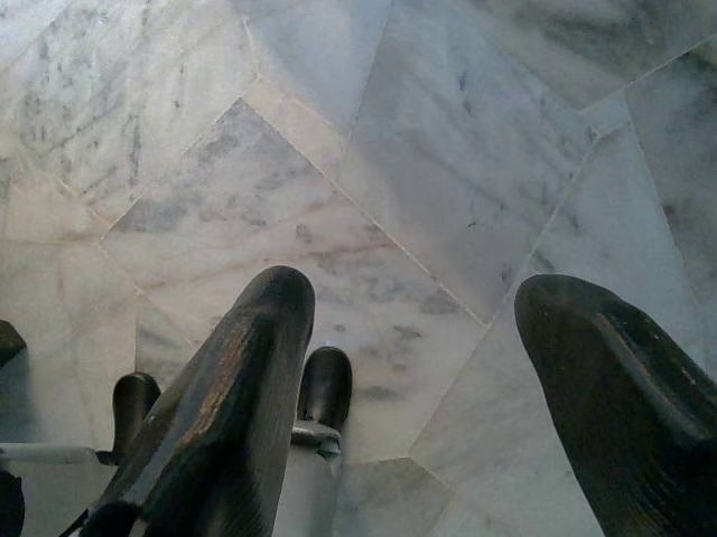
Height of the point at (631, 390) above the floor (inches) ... 23.2
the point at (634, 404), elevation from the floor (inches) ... 23.2
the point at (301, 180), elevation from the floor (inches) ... 0.0
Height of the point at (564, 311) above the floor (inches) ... 22.5
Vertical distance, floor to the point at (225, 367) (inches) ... 23.4
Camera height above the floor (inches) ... 25.8
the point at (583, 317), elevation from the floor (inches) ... 22.7
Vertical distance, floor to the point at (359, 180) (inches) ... 0.0
